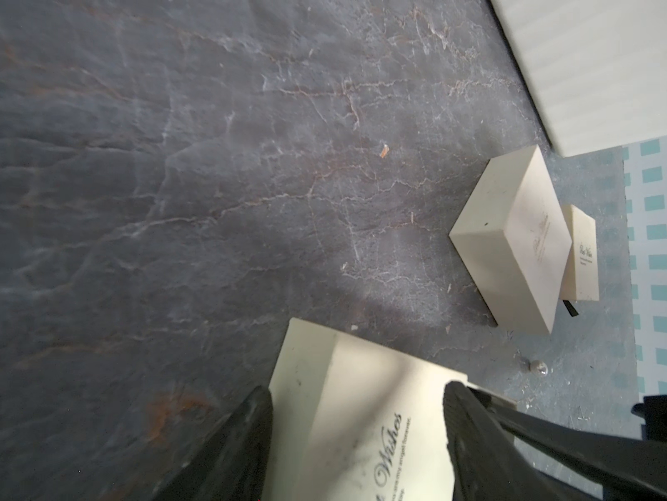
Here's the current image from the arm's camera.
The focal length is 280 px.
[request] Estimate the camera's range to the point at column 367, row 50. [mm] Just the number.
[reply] 149
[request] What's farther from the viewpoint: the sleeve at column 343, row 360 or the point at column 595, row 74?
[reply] point at column 595, row 74
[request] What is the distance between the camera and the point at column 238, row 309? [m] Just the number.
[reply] 0.11
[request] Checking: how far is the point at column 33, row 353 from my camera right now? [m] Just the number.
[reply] 0.08
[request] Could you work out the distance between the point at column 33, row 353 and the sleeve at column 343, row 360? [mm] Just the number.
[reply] 81
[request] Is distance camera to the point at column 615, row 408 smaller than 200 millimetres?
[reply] no
